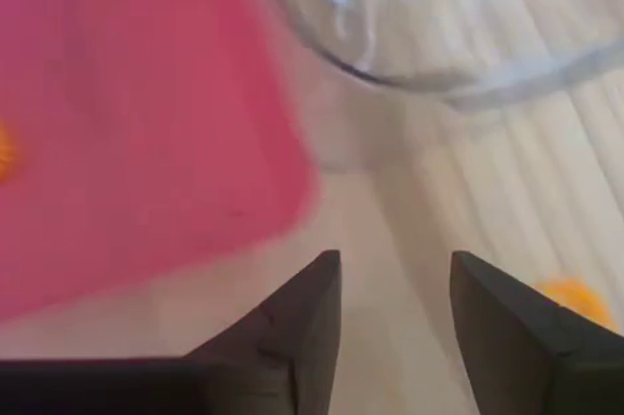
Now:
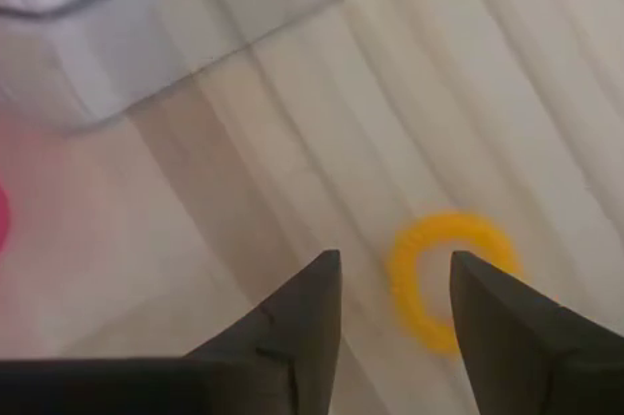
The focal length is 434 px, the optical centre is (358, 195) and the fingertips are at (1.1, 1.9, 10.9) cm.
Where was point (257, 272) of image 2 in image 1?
[433, 295]
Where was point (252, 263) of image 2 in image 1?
[431, 287]
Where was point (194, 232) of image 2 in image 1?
[395, 258]
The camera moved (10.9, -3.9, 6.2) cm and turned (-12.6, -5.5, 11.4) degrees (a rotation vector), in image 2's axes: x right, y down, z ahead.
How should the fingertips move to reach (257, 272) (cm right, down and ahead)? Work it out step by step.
In image 1: (433, 295)
Lens distortion: small
Corrected for the turn = (433, 295) rotated by (12.6, 5.5, -11.4) degrees = (483, 179)
Shift in x = 483 − 257 = 226 px
Pixels from centre = 483 − 358 = 125 px
Depth = (focal length × move right − pixels from centre × move ahead) / shift = (434 × 10.9 − 125 × 6.2) / 226 = (4730.6 − 775) / 226 = 3955.6 / 226 = 17.5 cm
Right of the camera = (x − centre x) × depth / focal length = (257 − 358) × 17.5 / 434 = -4.1 cm
Down from the camera = (y − centre y) × depth / focal length = (272 − 195) × 17.5 / 434 = 3.1 cm
Offset = (right, down, depth) − fingertips = (-4.1, 3.1, 17.5) − (1.1, 1.9, 10.9) = (-5.2, 1.2, 6.6) cm
Is that point where the fingertips would close? no
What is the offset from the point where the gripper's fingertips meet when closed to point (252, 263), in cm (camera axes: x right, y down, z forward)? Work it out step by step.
In image 1: (431, 287)
Lens distortion: small
Corrected for the turn = (431, 287) rotated by (12.6, 5.5, -11.4) degrees = (480, 171)
Shift in x = 480 − 252 = 228 px
Pixels from centre = 480 − 358 = 122 px
Depth = (focal length × move right − pixels from centre × move ahead) / shift = (434 × 10.9 − 122 × 6.2) / 228 = (4730.6 − 756.4) / 228 = 3974.2 / 228 = 17.4 cm
Right of the camera = (x − centre x) × depth / focal length = (252 − 358) × 17.4 / 434 = -4.2 cm
Down from the camera = (y − centre y) × depth / focal length = (263 − 195) × 17.4 / 434 = 2.7 cm
Offset = (right, down, depth) − fingertips = (-4.2, 2.7, 17.4) − (1.1, 1.9, 10.9) = (-5.3, 0.8, 6.5) cm
Is that point where the fingertips would close? no
